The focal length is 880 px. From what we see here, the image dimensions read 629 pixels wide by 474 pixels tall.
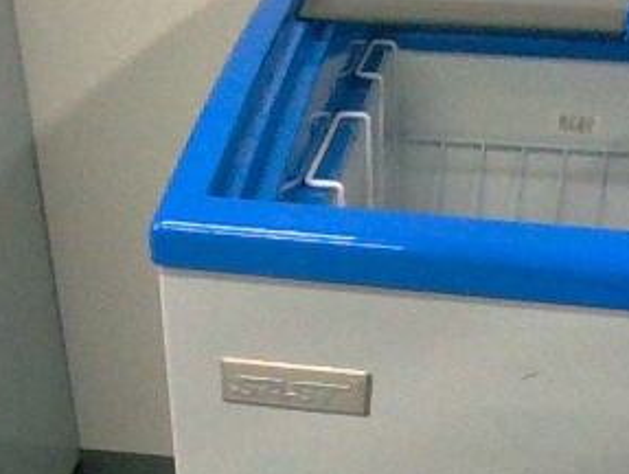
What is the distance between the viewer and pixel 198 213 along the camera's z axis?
0.390 m

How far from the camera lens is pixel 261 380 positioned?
16.12 inches

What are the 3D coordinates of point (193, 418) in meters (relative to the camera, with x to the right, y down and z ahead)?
(-0.060, 0.090, 0.427)

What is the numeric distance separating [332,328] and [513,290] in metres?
0.081

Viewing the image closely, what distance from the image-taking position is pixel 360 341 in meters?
0.391

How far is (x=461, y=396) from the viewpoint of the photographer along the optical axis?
0.393m

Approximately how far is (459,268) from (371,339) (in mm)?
53

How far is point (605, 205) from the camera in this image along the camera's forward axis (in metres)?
0.904

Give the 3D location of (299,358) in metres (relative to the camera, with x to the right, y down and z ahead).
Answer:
(-0.007, 0.056, 0.401)

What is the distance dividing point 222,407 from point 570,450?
16.5cm

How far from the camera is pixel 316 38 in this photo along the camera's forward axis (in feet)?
1.942

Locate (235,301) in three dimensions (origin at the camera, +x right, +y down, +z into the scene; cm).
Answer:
(-3.6, 3.0, 39.5)

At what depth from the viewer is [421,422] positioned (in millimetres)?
403

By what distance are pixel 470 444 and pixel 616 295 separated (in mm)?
99

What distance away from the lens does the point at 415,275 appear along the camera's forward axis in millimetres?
370

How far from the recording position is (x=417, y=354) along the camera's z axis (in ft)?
1.276
